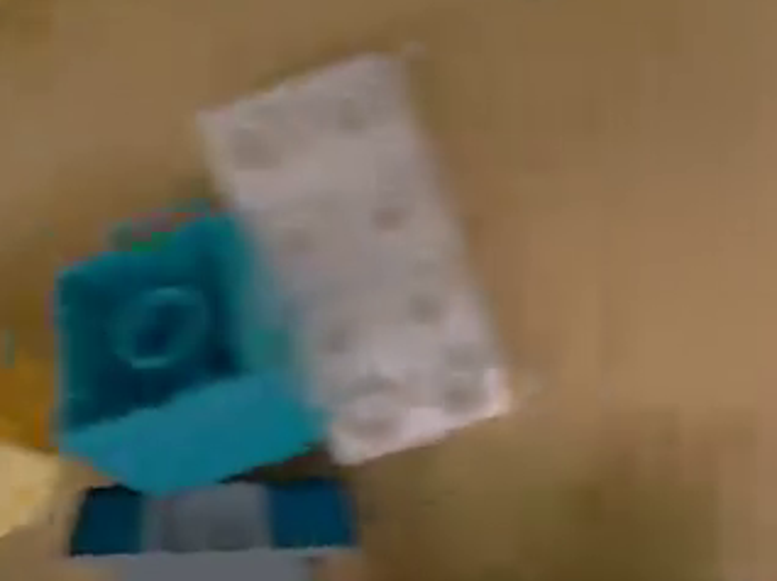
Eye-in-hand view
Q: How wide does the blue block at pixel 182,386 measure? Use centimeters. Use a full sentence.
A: Measured across, the blue block at pixel 182,386 comes to 3.6 cm.
